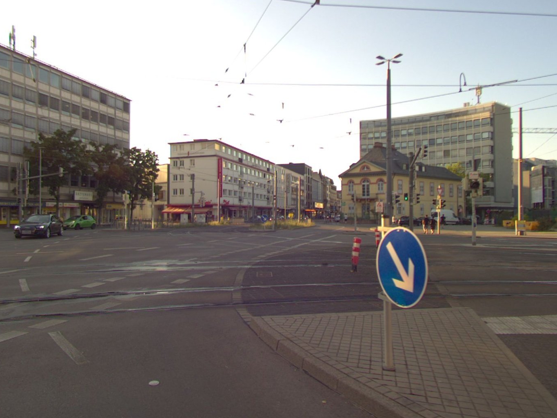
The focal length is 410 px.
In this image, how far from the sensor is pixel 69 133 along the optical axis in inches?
1754

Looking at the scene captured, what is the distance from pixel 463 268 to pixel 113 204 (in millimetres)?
57451

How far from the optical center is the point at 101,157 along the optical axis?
2014 inches

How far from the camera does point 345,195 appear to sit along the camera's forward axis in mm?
79619

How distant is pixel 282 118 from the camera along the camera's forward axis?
17.1 metres

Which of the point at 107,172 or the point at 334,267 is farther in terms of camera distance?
the point at 107,172

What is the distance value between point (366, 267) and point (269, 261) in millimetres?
2959

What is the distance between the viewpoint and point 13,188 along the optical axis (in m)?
43.5

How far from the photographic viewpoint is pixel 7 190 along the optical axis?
42.7 metres

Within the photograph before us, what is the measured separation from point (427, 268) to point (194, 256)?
711 cm

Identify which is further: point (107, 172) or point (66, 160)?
point (107, 172)

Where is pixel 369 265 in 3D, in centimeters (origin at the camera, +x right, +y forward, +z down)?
(225, 1047, 136)

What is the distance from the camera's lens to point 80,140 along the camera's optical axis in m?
53.4

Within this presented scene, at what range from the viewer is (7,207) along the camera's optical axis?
135 feet

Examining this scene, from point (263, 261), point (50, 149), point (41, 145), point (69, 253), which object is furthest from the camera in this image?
point (41, 145)

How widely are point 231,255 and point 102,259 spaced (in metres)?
4.24

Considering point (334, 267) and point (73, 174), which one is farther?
point (73, 174)

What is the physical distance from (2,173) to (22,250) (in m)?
34.2

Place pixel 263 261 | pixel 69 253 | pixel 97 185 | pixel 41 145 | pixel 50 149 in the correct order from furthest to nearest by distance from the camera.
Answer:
pixel 97 185 → pixel 41 145 → pixel 50 149 → pixel 69 253 → pixel 263 261

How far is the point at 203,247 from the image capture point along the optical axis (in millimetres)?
17119

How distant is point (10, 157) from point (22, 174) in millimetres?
5756

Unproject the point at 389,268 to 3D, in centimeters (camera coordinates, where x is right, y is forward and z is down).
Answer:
(279, 1078, 147)

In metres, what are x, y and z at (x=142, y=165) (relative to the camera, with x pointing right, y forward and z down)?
(-20.28, 58.77, -6.35)
